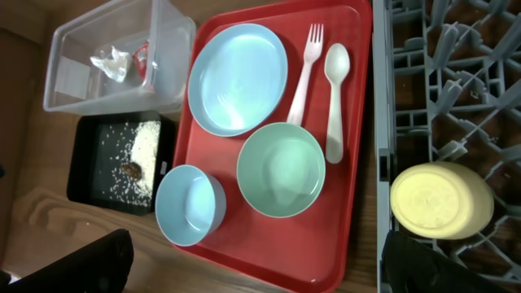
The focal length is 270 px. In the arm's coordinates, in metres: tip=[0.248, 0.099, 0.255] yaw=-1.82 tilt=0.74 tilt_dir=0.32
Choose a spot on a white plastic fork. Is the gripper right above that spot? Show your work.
White plastic fork: at (315, 37)
Where the gripper would land: (351, 208)
Error right in the picture ~ -0.037 m
Error up in the picture ~ 0.239 m
Picture right, in the arm's axes = (cos(yaw), sin(yaw)) = (cos(-1.82), sin(-1.82)) = (-0.247, -0.969)
Picture up, in the arm's axes = (-sin(yaw), cos(yaw)) = (0.969, -0.247)
Move = error right * picture right + error up * picture up = -0.037 * (-0.247, -0.969) + 0.239 * (0.969, -0.247) = (0.241, -0.023) m
New position = tip + move = (0.248, 0.099) + (0.241, -0.023) = (0.489, 0.076) m
Length of the move = sqrt(0.241**2 + (-0.023)**2) = 0.242 m
Lined up (within 0.02 m)? 0.242 >= 0.02, so no
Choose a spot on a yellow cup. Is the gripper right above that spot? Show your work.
Yellow cup: at (442, 198)
Where the gripper would land: (351, 208)
Error right in the picture ~ 0.079 m
Error up in the picture ~ 0.014 m
Picture right, in the arm's axes = (cos(yaw), sin(yaw)) = (cos(-1.82), sin(-1.82)) = (-0.247, -0.969)
Picture up, in the arm's axes = (-sin(yaw), cos(yaw)) = (0.969, -0.247)
Move = error right * picture right + error up * picture up = 0.079 * (-0.247, -0.969) + 0.014 * (0.969, -0.247) = (-0.006, -0.080) m
New position = tip + move = (0.248, 0.099) + (-0.006, -0.080) = (0.242, 0.019) m
Length of the move = sqrt((-0.006)**2 + (-0.080)**2) = 0.080 m
Lined up (within 0.02 m)? 0.080 >= 0.02, so no
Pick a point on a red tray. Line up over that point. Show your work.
Red tray: at (288, 251)
Where the gripper would land: (351, 208)
Error right in the picture ~ -0.087 m
Error up in the picture ~ -0.060 m
Picture right, in the arm's axes = (cos(yaw), sin(yaw)) = (cos(-1.82), sin(-1.82)) = (-0.247, -0.969)
Picture up, in the arm's axes = (-sin(yaw), cos(yaw)) = (0.969, -0.247)
Move = error right * picture right + error up * picture up = -0.087 * (-0.247, -0.969) + (-0.060) * (0.969, -0.247) = (-0.037, 0.099) m
New position = tip + move = (0.248, 0.099) + (-0.037, 0.099) = (0.211, 0.198) m
Length of the move = sqrt((-0.037)**2 + 0.099**2) = 0.106 m
Already lined up (within 0.02 m)? 0.106 >= 0.02, so no
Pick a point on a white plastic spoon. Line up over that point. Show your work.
White plastic spoon: at (337, 67)
Where the gripper would land: (351, 208)
Error right in the picture ~ -0.009 m
Error up in the picture ~ 0.185 m
Picture right, in the arm's axes = (cos(yaw), sin(yaw)) = (cos(-1.82), sin(-1.82)) = (-0.247, -0.969)
Picture up, in the arm's axes = (-sin(yaw), cos(yaw)) = (0.969, -0.247)
Move = error right * picture right + error up * picture up = -0.009 * (-0.247, -0.969) + 0.185 * (0.969, -0.247) = (0.181, -0.037) m
New position = tip + move = (0.248, 0.099) + (0.181, -0.037) = (0.429, 0.062) m
Length of the move = sqrt(0.181**2 + (-0.037)**2) = 0.185 m
Already lined up (within 0.02 m)? 0.185 >= 0.02, so no
